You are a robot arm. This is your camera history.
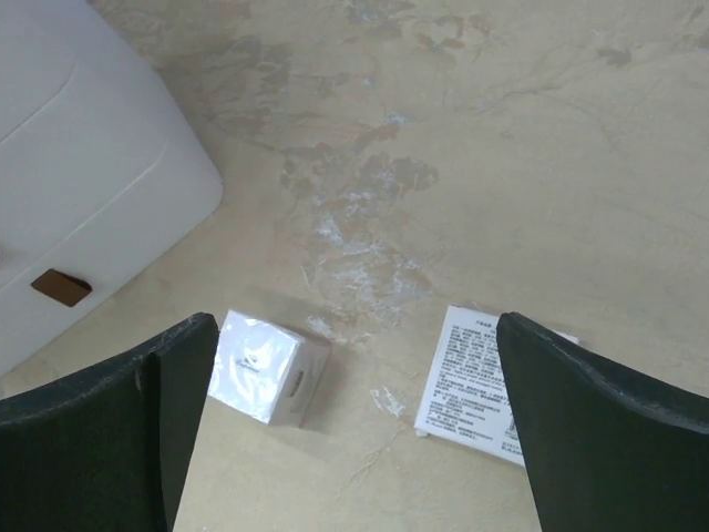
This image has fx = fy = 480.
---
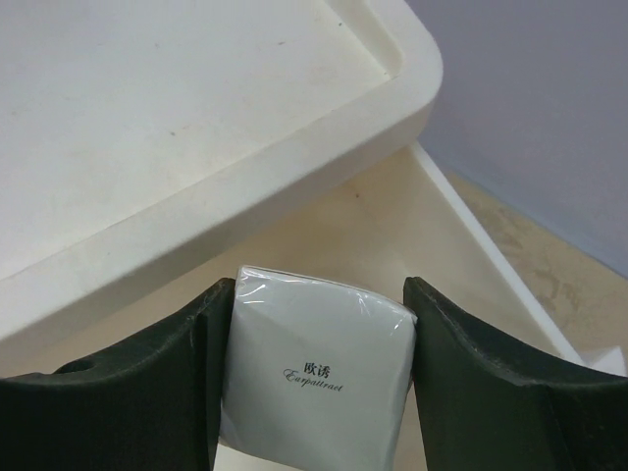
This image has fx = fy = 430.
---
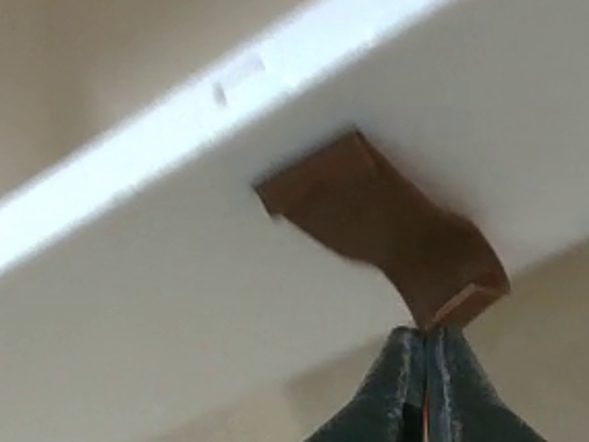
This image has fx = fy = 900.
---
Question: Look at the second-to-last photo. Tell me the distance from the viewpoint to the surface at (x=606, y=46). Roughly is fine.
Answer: 28 centimetres

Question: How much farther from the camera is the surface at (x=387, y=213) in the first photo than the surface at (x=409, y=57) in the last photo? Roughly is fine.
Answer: 22 centimetres

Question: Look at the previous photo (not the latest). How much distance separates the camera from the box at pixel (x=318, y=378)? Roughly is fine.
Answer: 12 centimetres

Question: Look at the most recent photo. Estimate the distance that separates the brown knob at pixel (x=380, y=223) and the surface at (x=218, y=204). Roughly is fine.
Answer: 3 centimetres

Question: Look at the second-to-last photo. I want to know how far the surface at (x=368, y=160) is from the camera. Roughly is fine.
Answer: 15 centimetres

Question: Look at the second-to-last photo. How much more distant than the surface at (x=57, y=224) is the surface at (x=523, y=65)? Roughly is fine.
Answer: 20 centimetres

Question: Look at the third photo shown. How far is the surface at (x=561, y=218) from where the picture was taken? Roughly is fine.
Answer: 17 centimetres

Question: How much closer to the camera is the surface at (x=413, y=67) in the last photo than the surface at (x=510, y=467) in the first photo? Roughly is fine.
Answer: 14 centimetres

